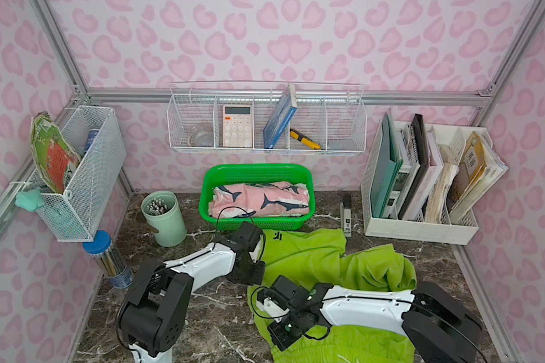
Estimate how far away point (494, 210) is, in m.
1.01
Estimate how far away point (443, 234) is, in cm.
104.7
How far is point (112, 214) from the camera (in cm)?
118.0
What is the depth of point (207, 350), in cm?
86.3
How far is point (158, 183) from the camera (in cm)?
125.7
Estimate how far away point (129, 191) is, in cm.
124.3
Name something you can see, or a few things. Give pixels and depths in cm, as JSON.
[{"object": "blue lid pencil jar", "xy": [108, 261], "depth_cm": 87.9}, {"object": "white file organizer rack", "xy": [420, 180], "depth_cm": 90.6}, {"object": "mint green cup", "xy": [160, 210], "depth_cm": 94.5}, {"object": "brown paper envelopes", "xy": [483, 168], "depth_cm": 92.4}, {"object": "dark green folder", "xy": [387, 168], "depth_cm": 89.8}]
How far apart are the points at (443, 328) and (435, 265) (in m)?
0.57
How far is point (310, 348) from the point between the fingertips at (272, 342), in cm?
10.0
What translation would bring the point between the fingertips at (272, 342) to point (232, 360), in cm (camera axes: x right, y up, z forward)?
-10.3, -4.0, -1.7
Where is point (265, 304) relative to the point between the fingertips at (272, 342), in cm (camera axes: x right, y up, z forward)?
-1.9, 11.0, -3.9
